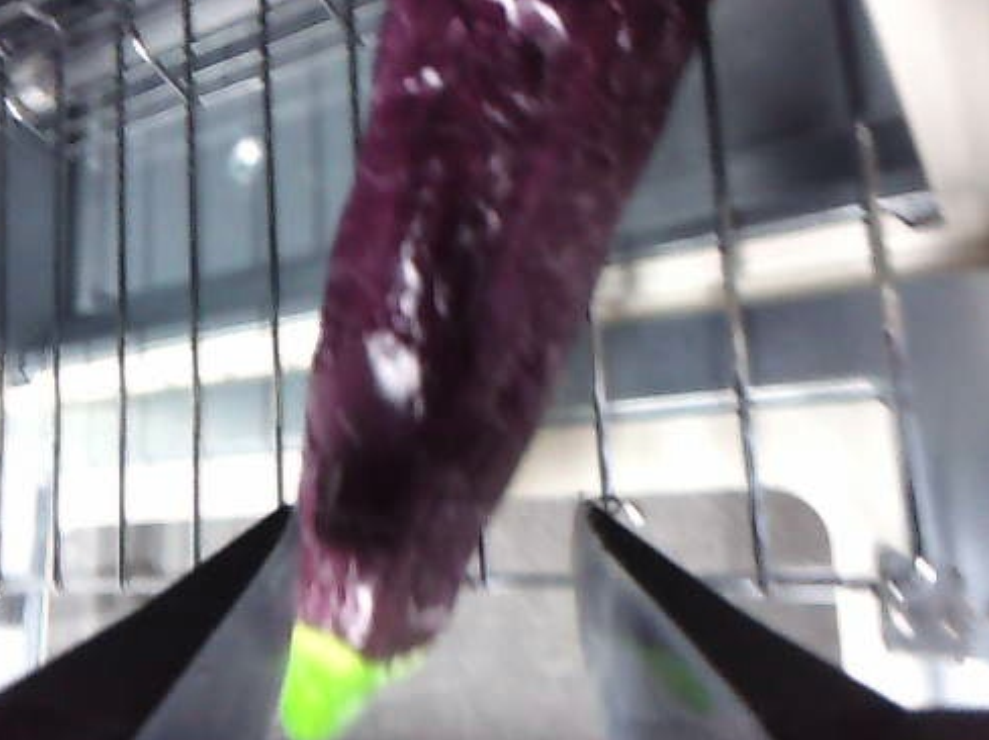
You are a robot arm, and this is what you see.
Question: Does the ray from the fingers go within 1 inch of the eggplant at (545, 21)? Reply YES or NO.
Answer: NO

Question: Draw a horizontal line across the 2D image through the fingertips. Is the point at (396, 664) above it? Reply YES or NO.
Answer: NO

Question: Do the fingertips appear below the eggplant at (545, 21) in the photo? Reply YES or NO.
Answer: YES

